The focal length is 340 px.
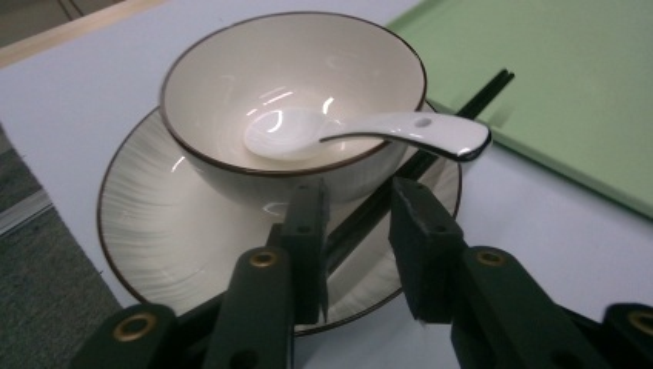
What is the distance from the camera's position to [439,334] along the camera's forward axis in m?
0.15

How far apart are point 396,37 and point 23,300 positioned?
1156mm

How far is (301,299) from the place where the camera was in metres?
0.07

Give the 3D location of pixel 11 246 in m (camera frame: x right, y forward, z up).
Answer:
(-0.916, 0.966, -0.181)

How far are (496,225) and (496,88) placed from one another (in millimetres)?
82

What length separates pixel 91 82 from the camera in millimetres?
280

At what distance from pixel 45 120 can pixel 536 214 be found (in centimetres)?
34.6

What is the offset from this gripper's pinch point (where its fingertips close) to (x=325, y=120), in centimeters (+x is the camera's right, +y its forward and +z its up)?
(-1.0, 7.3, 4.3)

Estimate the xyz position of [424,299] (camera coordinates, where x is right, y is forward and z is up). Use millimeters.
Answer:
(22, 77, -26)

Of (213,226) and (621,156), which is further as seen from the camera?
(621,156)

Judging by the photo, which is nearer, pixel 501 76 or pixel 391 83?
pixel 391 83

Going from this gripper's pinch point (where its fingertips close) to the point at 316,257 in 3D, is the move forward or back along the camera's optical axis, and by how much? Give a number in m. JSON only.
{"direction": "back", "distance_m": 0.040}

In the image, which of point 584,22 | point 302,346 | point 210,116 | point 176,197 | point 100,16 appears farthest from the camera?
point 100,16

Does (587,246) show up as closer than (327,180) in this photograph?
No

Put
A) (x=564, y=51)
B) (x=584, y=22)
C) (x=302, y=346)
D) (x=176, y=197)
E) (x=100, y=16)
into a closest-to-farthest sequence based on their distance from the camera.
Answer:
(x=302, y=346), (x=176, y=197), (x=564, y=51), (x=584, y=22), (x=100, y=16)

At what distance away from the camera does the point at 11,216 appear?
3.367ft

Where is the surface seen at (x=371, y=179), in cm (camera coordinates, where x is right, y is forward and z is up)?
(1.7, 12.5, 0.2)

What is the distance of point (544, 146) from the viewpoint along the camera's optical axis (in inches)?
8.24

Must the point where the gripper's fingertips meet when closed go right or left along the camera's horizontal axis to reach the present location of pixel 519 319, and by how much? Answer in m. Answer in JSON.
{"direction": "right", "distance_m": 0.023}

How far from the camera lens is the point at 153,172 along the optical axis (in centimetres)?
19.3

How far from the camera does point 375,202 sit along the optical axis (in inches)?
5.01

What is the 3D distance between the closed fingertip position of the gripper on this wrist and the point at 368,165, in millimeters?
18

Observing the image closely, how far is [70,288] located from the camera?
88.5cm

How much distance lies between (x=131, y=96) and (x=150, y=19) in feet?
0.41

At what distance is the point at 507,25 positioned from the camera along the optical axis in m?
0.30

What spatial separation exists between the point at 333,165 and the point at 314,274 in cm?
5.0

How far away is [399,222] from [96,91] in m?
0.29
